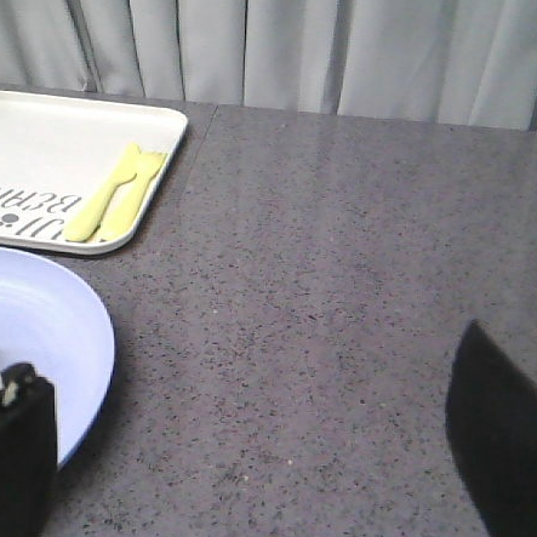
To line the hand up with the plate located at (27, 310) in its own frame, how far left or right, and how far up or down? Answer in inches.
Aligning the claw with the plate located at (27, 310) in the gripper frame takes 5.5 inches to the left and 4.4 inches down.
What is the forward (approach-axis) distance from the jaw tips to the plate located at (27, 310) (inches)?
9.9 inches in the pointing direction.
